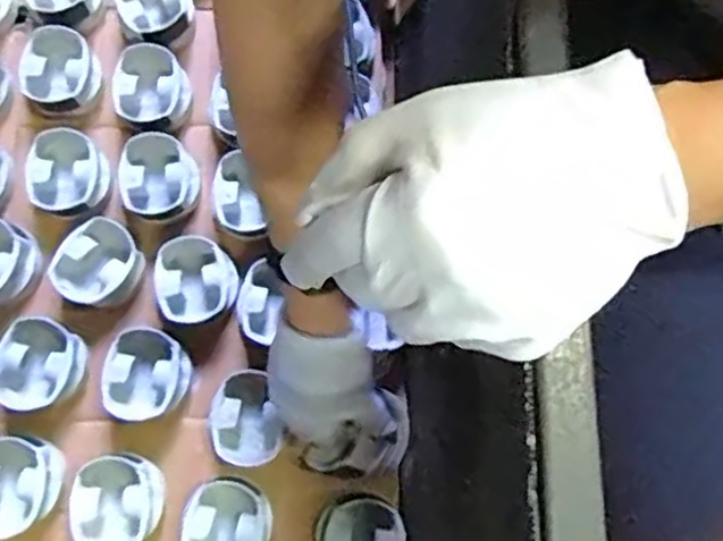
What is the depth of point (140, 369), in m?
0.61
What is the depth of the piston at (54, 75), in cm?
70.4
